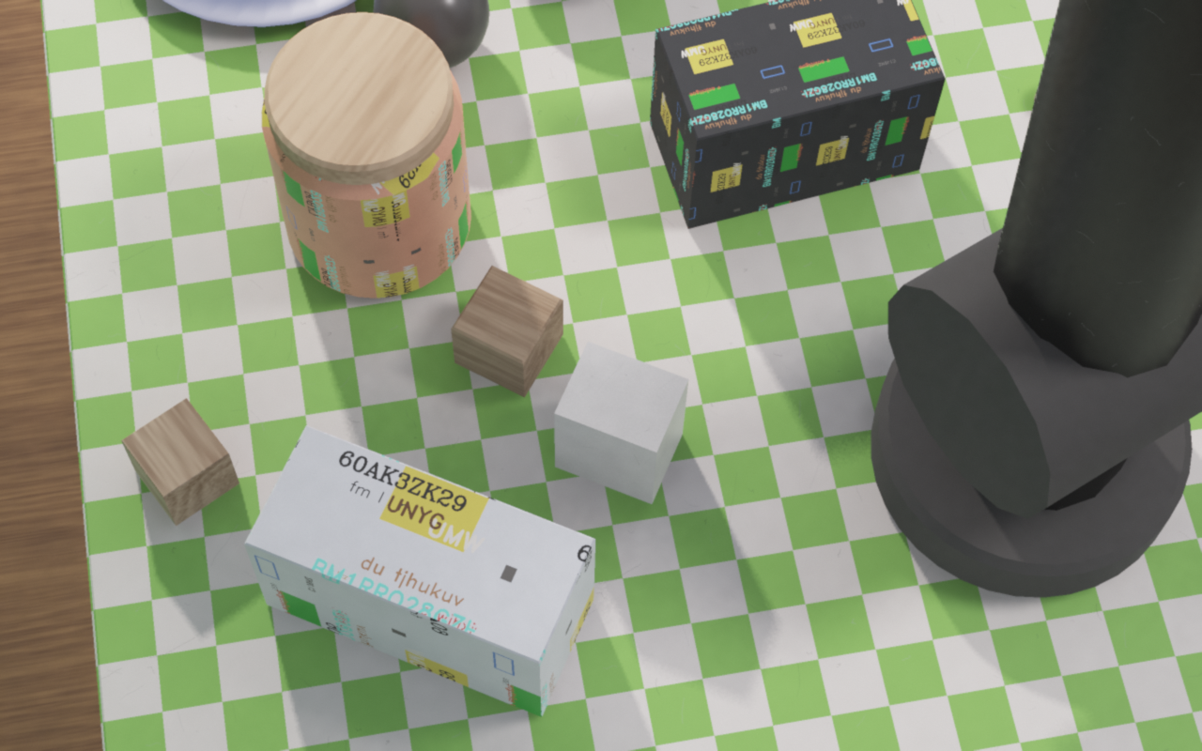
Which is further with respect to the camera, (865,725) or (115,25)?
(115,25)

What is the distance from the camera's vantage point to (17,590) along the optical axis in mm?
1641

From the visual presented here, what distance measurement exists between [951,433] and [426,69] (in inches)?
10.80

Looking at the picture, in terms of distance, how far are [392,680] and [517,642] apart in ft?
0.31

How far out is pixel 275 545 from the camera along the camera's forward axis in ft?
2.92

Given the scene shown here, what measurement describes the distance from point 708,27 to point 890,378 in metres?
0.18

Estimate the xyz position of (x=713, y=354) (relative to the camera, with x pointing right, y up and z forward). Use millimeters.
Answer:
(53, 10, 1014)

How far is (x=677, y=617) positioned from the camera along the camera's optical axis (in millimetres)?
958

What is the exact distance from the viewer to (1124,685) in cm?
94.8

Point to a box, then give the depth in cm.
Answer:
(791, 102), 97.8 cm

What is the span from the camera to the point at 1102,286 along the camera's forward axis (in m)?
0.78

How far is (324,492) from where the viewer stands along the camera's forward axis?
900 mm

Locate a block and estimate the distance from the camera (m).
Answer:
(507, 330), 0.976 m

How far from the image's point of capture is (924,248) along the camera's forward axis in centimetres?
104.0

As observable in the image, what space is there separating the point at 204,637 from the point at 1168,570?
1.411ft

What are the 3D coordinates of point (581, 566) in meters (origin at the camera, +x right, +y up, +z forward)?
(-0.008, -0.078, 0.888)

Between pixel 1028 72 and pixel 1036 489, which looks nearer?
pixel 1036 489

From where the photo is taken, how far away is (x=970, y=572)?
952 mm
